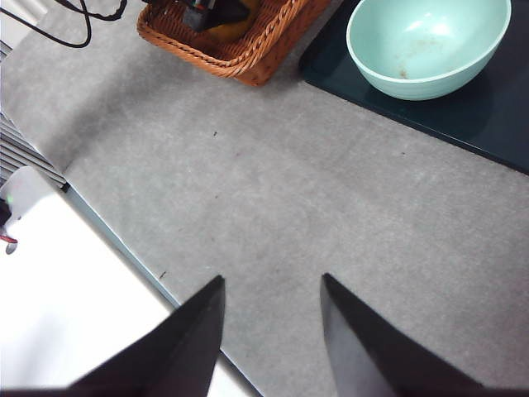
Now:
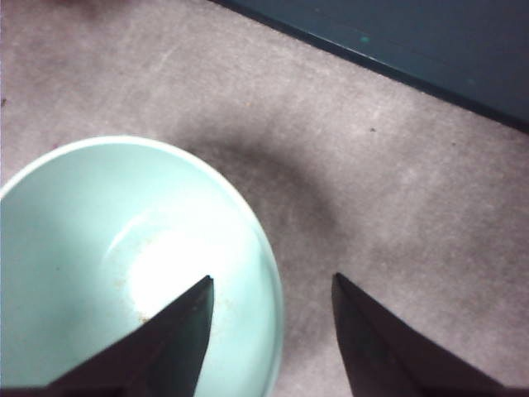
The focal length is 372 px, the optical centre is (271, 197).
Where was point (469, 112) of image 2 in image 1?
[456, 147]
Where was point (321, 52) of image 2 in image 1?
[380, 116]
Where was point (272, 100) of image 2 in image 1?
[351, 137]
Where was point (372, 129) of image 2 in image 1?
[403, 153]
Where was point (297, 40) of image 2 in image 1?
[368, 110]
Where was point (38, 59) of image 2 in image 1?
[236, 114]
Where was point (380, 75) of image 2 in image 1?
[410, 127]
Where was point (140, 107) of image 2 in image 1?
[283, 138]
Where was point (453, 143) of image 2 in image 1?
[446, 161]
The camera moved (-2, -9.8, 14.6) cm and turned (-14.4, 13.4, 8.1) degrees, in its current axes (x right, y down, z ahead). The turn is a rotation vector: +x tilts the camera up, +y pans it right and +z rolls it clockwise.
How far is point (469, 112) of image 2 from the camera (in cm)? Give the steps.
Match in image 1: (456, 147)
Lens distortion: small
Corrected for the turn = (456, 147) rotated by (14.4, -13.4, -8.1) degrees = (351, 35)
Parallax in x = 351 - 469 = -118 px
Pixels from centre = 351 - 271 = 80 px
Depth = (focal length * move right - pixels from centre * move ahead) / parallax = (372 * (-2) - 80 * 14.6) / (-118) = (-744 - 1168) / (-118) = -1912 / (-118) = 16.2 cm
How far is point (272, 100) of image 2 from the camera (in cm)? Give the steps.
Match in image 1: (351, 137)
Lens distortion: small
Corrected for the turn = (351, 137) rotated by (14.4, -13.4, -8.1) degrees = (249, 32)
Parallax in y = 32 - 100 = -68 px
Pixels from centre = 32 - 197 = -165 px
Depth = (focal length * move down - pixels from centre * move ahead) / parallax = (372 * (-9.8) - (-165) * 14.6) / (-68) = (-3645.6 - (-2409)) / (-68) = -1236.6 / (-68) = 18.2 cm
